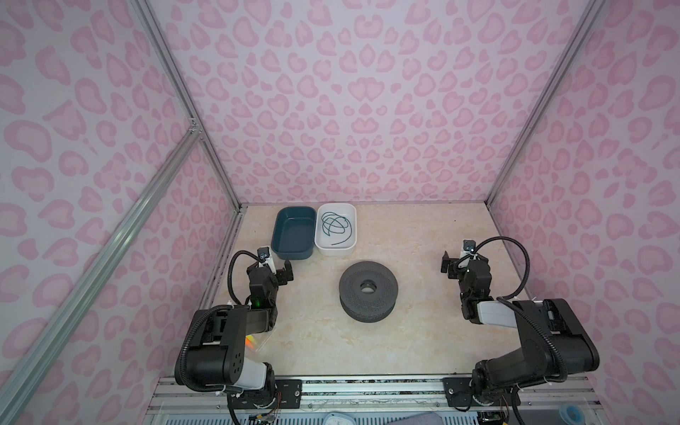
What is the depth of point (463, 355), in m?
0.821
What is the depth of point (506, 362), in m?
0.579
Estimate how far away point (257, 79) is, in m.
0.860
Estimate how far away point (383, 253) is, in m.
1.057
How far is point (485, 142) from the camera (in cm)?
103.3
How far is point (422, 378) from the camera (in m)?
0.779
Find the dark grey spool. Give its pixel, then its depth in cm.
(368, 290), 94.8 cm
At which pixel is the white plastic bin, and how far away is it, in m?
(335, 226), 1.095 m
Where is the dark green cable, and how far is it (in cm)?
(332, 222), 115.0 cm
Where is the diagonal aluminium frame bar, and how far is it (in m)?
(85, 289), 0.532 m
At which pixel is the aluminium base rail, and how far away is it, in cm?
(162, 394), 76.9 cm
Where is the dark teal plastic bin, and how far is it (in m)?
(295, 229), 1.141 m
